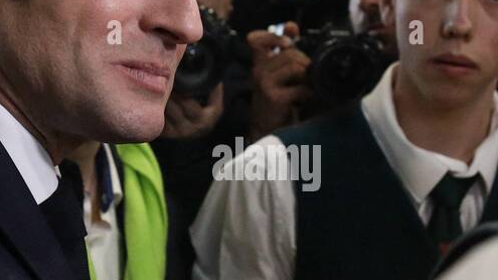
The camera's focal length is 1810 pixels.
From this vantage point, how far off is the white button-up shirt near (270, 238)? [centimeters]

204.6 cm

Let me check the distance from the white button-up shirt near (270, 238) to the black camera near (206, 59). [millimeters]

216 mm

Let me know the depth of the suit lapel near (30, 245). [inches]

59.7 in

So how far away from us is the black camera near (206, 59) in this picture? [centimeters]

206.3 cm

